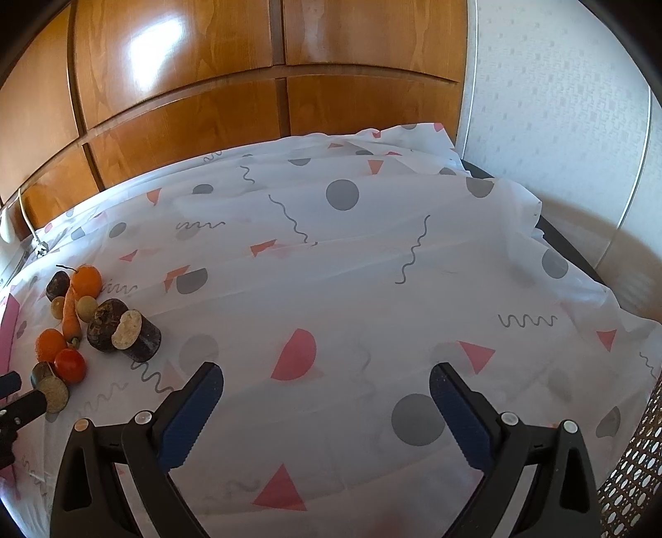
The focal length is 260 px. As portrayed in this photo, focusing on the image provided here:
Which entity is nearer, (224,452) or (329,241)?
(224,452)

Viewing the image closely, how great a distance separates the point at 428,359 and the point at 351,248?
11.2cm

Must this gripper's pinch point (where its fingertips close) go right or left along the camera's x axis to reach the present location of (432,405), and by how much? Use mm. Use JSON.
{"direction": "right", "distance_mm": 59}

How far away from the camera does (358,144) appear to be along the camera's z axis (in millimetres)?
361

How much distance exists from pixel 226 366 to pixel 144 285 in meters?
0.128

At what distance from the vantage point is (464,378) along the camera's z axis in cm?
13.1

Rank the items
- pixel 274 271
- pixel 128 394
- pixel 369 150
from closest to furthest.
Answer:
pixel 128 394 < pixel 274 271 < pixel 369 150

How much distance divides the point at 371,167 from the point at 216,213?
0.680 ft

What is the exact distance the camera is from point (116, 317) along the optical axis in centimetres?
14.5

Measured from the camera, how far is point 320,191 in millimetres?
227

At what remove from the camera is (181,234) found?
24.4 cm

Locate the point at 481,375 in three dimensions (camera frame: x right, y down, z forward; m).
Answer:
(0.098, 0.054, 0.131)

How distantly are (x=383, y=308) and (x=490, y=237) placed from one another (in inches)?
5.52

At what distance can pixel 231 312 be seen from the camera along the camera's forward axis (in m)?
0.171

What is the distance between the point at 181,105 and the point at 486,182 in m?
0.450

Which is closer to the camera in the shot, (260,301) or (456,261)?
(260,301)

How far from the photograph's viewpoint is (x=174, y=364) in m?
0.142

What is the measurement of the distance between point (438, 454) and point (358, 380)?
0.063 meters

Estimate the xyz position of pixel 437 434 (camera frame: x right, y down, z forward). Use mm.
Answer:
(60, 78, 110)

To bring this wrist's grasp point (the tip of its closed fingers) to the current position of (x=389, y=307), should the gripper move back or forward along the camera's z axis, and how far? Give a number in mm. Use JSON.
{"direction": "forward", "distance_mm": 41}

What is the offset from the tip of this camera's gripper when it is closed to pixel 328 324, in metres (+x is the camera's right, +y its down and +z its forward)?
(0.001, -0.014, 0.033)

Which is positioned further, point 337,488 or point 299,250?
point 299,250

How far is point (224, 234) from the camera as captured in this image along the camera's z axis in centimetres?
23.9

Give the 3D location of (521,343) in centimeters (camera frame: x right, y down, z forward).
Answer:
(14.4, 4.0, 14.3)

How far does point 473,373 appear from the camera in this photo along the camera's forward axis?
0.133 meters

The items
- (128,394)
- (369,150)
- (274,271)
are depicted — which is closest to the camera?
(128,394)

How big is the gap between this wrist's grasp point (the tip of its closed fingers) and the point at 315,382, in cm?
1.8
